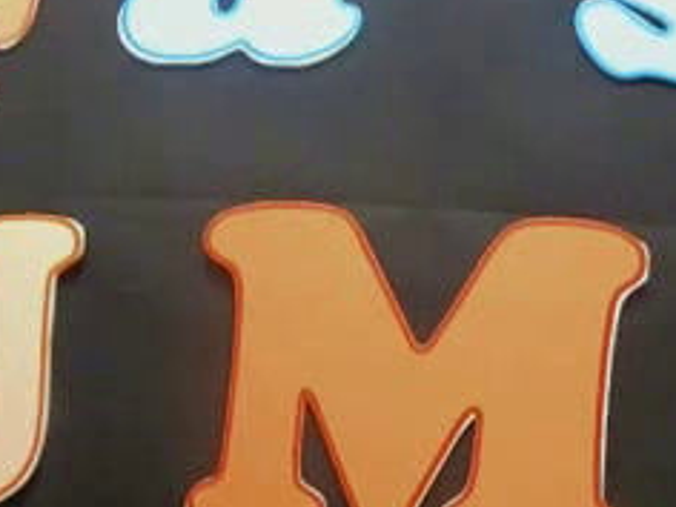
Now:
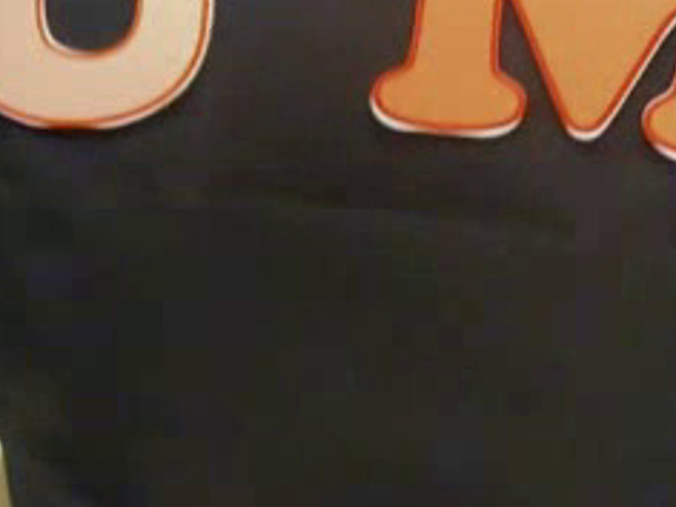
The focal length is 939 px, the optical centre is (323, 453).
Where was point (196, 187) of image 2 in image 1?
out of view
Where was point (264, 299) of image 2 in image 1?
out of view
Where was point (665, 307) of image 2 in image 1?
out of view
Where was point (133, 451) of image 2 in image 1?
out of view
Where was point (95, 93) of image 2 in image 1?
out of view
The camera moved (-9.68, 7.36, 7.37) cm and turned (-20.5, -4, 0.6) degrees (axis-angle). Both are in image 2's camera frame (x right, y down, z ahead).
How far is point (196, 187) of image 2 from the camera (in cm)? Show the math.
Same point in image 1: out of view, so can't triangulate
Depth by eye ≈ 73.4 cm
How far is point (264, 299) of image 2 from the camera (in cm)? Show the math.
Same point in image 1: out of view, so can't triangulate
Depth by eye ≈ 76.1 cm
